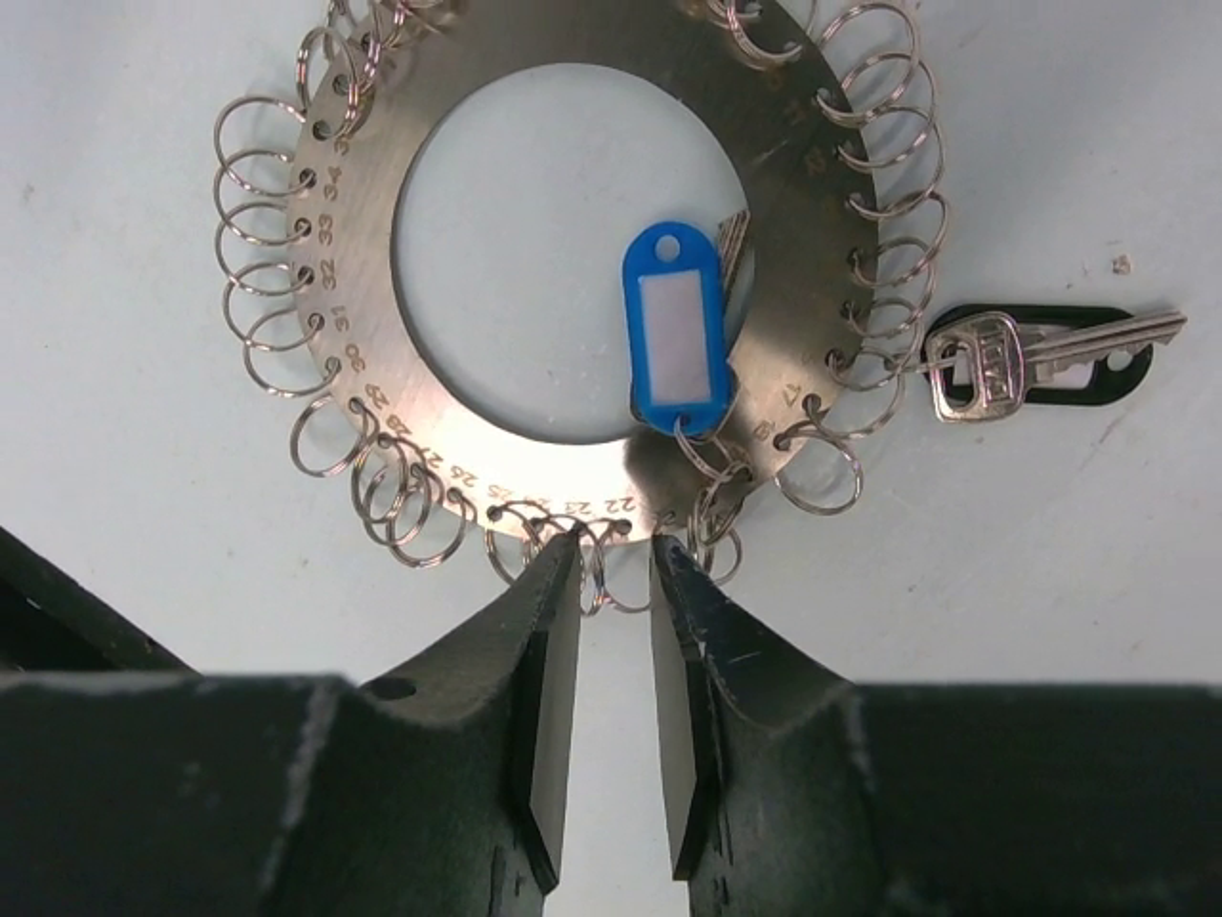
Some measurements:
<question>Going straight to the small silver key at <1007, 363> from the blue key tag at <673, 266>, does the wrist move toward the image's left or right side?</question>
<answer>Right</answer>
<question>If the robot exchanged the positions of the small silver key at <1007, 363> and the blue key tag at <673, 266>, would the small silver key at <1007, 363> appear on the right or left of the blue key tag at <673, 266>?</question>
<answer>Left</answer>
